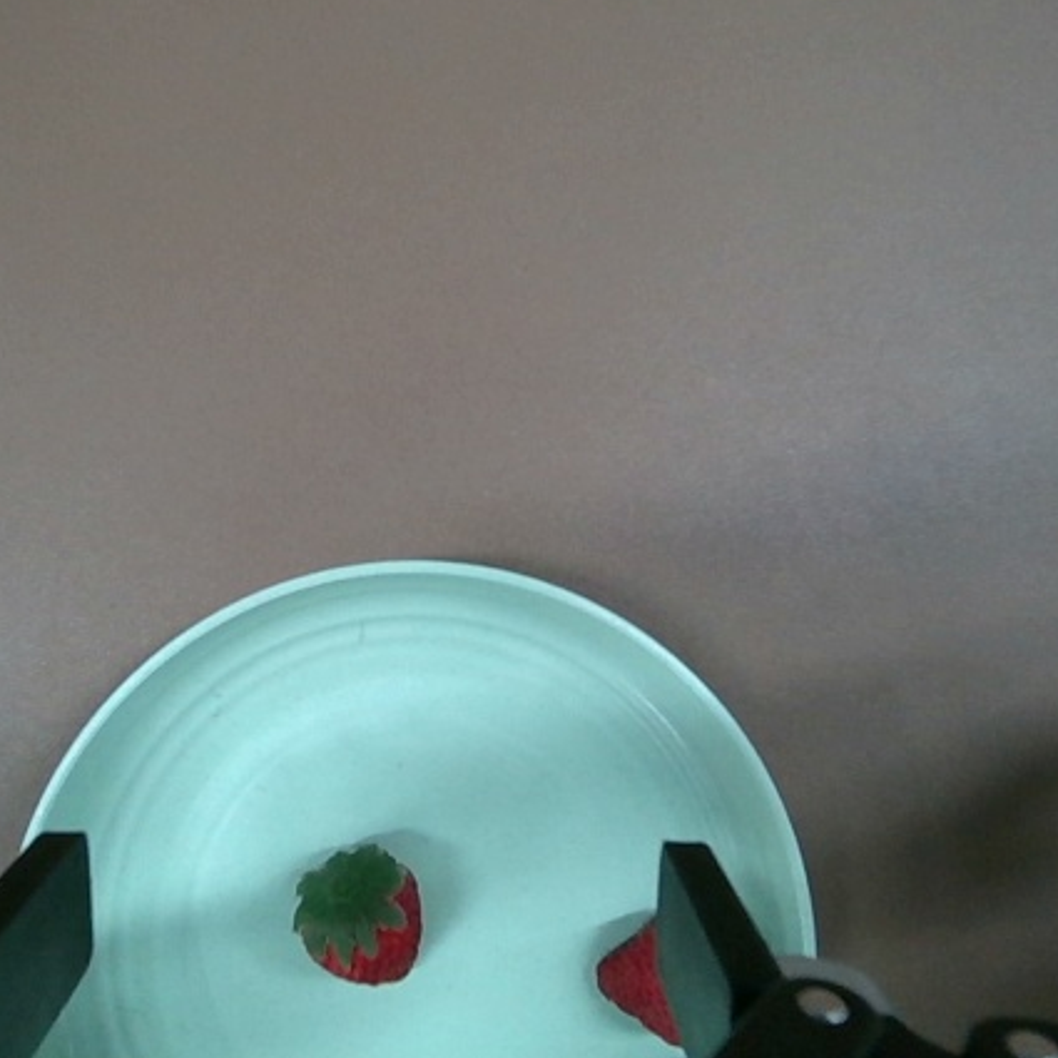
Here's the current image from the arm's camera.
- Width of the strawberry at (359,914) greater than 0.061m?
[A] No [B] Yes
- [A]
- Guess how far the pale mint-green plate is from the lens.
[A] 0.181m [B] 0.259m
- [B]
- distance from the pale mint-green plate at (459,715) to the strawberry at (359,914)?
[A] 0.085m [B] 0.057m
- [B]
